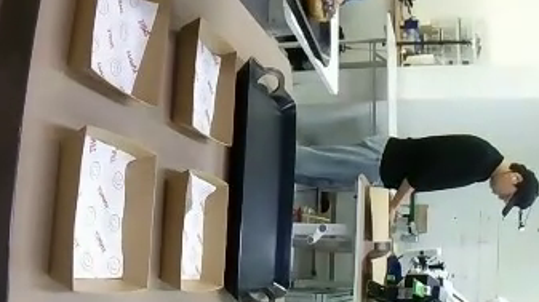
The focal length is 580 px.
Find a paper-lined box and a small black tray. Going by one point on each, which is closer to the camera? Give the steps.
Paper-lined box: pixel (103, 221), depth ≈ 55.6 cm
Small black tray: pixel (259, 221), depth ≈ 99.9 cm
Compare the depths: 55.6 < 99.9
Answer: paper-lined box
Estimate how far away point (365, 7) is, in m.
4.437
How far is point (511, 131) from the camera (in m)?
4.329
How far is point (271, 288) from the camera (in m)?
1.053
